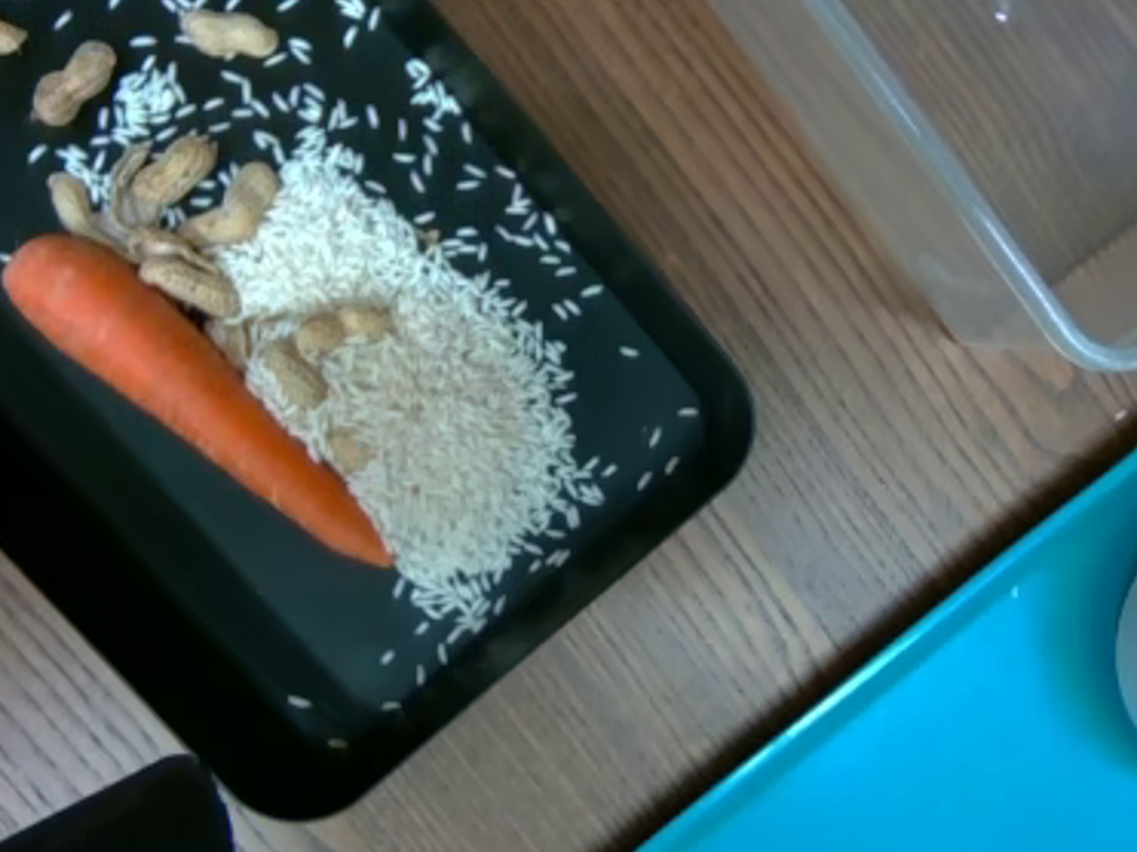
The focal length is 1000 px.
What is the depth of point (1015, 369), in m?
0.34
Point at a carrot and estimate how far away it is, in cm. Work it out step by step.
Position in the image: (102, 317)
Edges: (24, 246), (384, 566)
Apparent size = sqrt((384 - 24)**2 + (566 - 246)**2) = 482 px
Real size ~ 13.4 cm
Distance = focal length * real size / apparent size = 1000 * 13.4 / 482 = 27.8 cm
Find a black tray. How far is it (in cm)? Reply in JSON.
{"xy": [240, 623], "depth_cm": 31.1}
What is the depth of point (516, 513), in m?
0.32
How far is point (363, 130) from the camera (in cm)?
30.7
